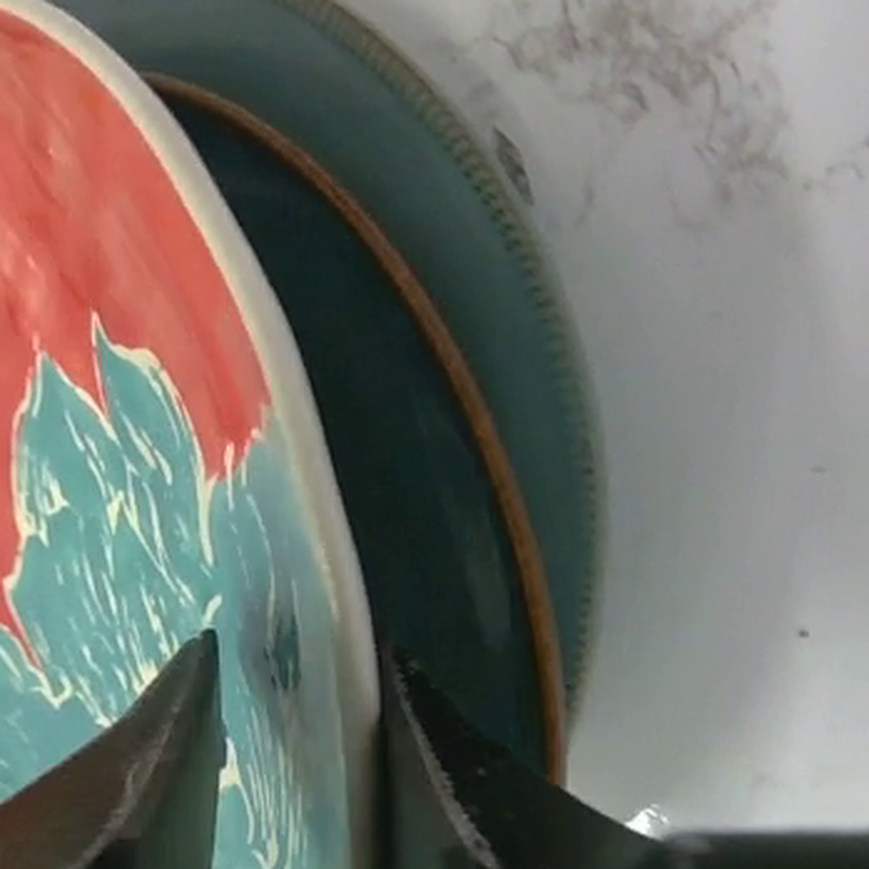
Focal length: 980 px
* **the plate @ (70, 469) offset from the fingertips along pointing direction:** 2in
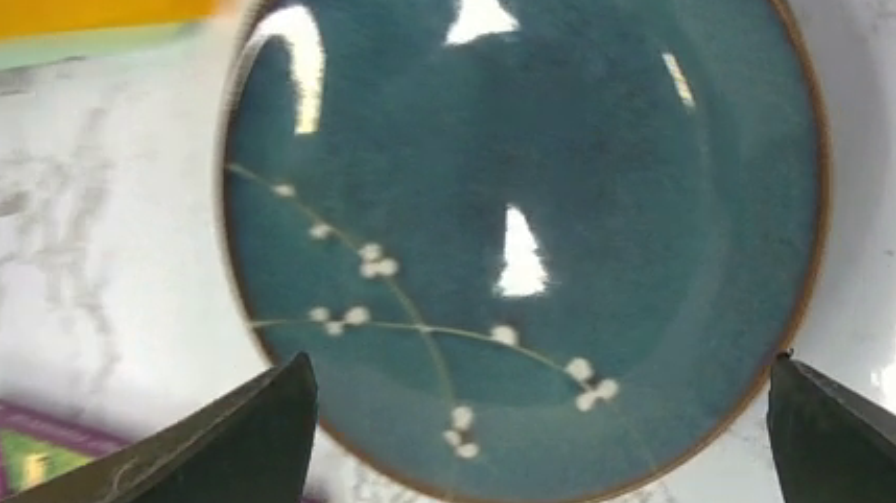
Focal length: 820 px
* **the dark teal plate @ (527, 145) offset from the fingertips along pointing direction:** 5in
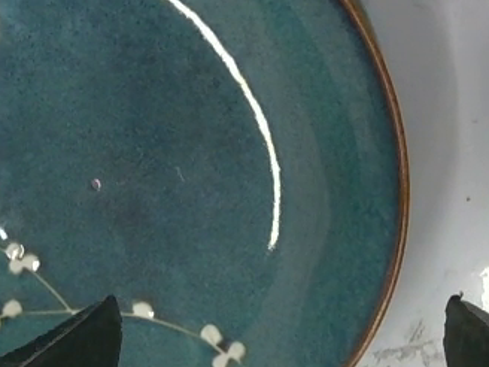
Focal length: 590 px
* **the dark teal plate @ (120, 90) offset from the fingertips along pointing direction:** 4in
